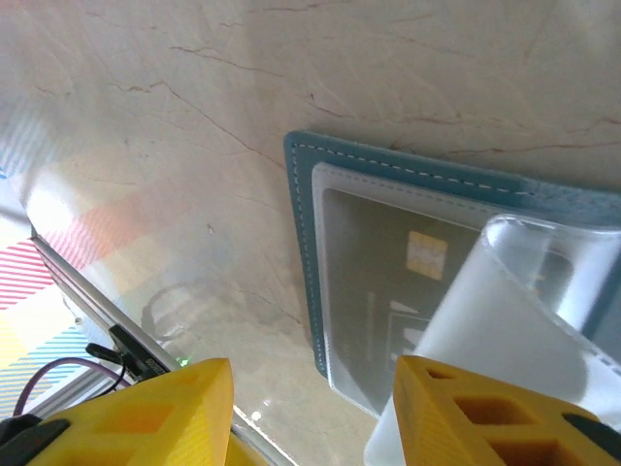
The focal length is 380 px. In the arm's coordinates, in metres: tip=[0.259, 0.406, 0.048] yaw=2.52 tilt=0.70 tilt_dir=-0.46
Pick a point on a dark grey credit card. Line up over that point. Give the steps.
Dark grey credit card: at (408, 282)
Going straight down, the gripper lands at: (371, 317)
Gap right in the image ≈ 0.009 m
Gap up in the image ≈ 0.019 m
Image right, in the arm's axes = (cos(yaw), sin(yaw)) = (cos(2.52), sin(2.52)) = (-0.813, 0.582)
Image up, in the arm's axes = (-sin(yaw), cos(yaw)) = (-0.582, -0.813)
Move = gap right * image right + gap up * image up = 0.009 * (-0.813, 0.582) + 0.019 * (-0.582, -0.813) = (-0.018, -0.010) m
Goal = tip + move = (0.259, 0.406) + (-0.018, -0.010) = (0.241, 0.396) m
Length of the move = sqrt((-0.018)^2 + (-0.010)^2) = 0.021 m
Lined up before the move (within 0.02 m)? 0.021 >= 0.02, so no
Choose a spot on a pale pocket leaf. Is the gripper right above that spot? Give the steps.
Pale pocket leaf: at (505, 311)
Going straight down, the gripper lands at: (371, 317)
Gap right in the image ≈ 0.032 m
Gap up in the image ≈ 0.028 m
Image right, in the arm's axes = (cos(yaw), sin(yaw)) = (cos(2.52), sin(2.52)) = (-0.813, 0.582)
Image up, in the arm's axes = (-sin(yaw), cos(yaw)) = (-0.582, -0.813)
Move = gap right * image right + gap up * image up = 0.032 * (-0.813, 0.582) + 0.028 * (-0.582, -0.813) = (-0.042, -0.004) m
Goal = tip + move = (0.259, 0.406) + (-0.042, -0.004) = (0.217, 0.402) m
Length of the move = sqrt((-0.042)^2 + (-0.004)^2) = 0.042 m
Lined up (within 0.02 m)? 0.042 >= 0.02, so no
